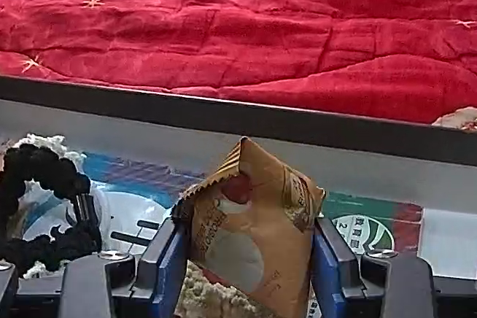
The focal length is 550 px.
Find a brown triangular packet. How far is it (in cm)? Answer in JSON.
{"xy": [254, 214], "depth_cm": 12.5}
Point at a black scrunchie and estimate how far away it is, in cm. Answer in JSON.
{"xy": [27, 161], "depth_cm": 20.9}
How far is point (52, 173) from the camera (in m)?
0.206
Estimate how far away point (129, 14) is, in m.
0.393
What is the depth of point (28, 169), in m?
0.209
